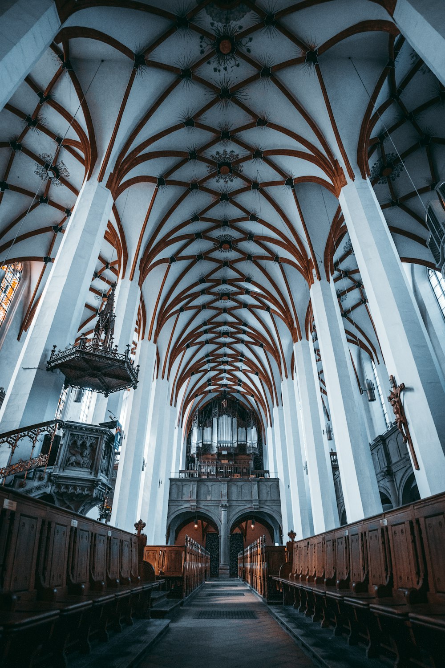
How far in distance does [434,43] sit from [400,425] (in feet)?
20.2

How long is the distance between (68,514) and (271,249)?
1380cm

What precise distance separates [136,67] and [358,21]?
5.54m

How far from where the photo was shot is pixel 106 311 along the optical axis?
31.7 feet

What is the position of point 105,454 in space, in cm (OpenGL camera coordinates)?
(-245, -252, -801)

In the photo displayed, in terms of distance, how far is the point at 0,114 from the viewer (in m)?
10.6

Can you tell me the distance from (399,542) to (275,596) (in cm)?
680

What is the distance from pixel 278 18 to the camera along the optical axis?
9.28 meters

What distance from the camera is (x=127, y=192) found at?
1318 centimetres

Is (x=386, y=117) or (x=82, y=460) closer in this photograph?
(x=82, y=460)

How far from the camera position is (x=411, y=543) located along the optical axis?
11.3ft

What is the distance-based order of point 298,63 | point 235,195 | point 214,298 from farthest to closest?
point 214,298
point 235,195
point 298,63

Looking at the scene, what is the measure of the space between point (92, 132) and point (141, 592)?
435 inches

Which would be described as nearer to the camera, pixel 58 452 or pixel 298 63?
pixel 58 452

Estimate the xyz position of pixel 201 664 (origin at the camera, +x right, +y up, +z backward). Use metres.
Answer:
(-0.20, -3.14, -3.63)

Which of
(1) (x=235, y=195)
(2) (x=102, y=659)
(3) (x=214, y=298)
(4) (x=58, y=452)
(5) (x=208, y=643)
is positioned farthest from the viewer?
(3) (x=214, y=298)

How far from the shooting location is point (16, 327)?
14750 millimetres

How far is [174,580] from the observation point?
33.3 feet

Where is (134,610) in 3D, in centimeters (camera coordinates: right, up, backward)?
(-143, -450, -620)

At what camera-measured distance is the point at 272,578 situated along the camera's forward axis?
9359 mm

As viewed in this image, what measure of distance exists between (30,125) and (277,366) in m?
16.1

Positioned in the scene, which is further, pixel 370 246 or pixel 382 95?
pixel 382 95

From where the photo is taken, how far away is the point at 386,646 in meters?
3.61
